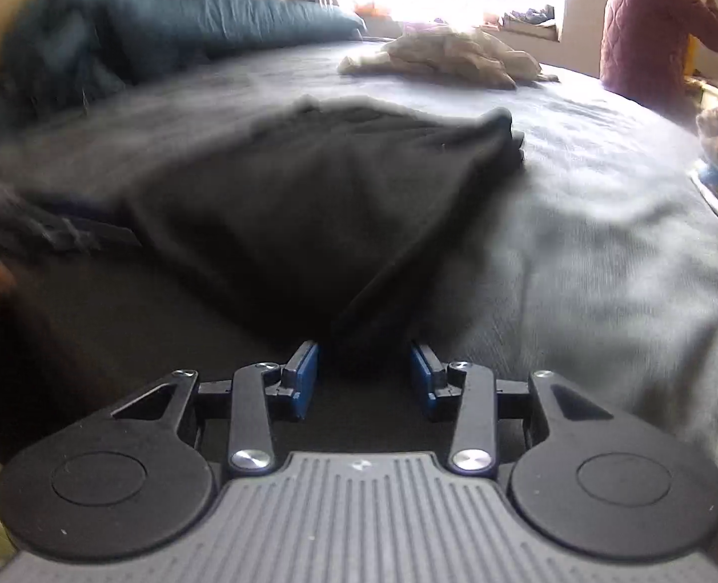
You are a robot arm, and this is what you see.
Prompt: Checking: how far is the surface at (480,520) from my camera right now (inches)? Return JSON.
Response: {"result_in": 1.7}

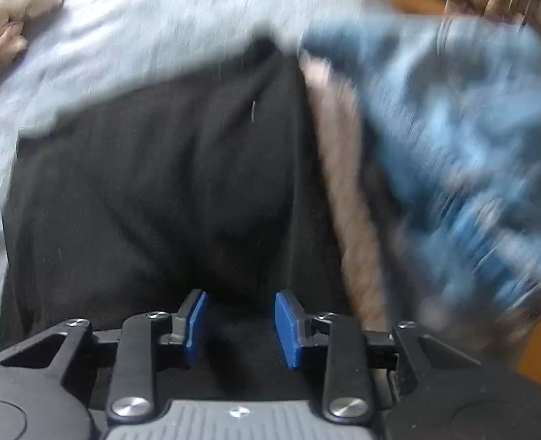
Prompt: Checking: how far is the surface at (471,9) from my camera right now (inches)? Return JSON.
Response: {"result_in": 41.2}

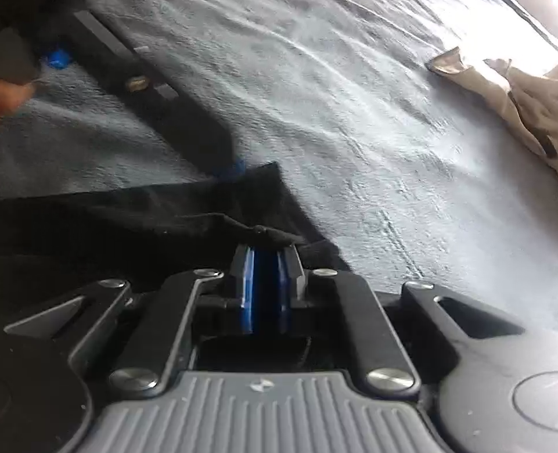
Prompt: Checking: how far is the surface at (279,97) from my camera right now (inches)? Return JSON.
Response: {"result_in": 13.3}

